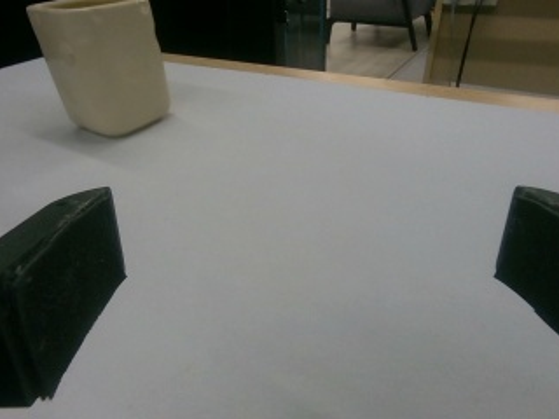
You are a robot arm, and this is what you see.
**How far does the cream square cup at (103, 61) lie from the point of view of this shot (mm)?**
approx. 312 millimetres

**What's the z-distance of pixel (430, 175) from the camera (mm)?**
approx. 274 millimetres

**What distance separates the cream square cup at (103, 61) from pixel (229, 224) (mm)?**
approx. 187 millimetres

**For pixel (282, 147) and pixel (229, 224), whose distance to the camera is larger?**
pixel (282, 147)

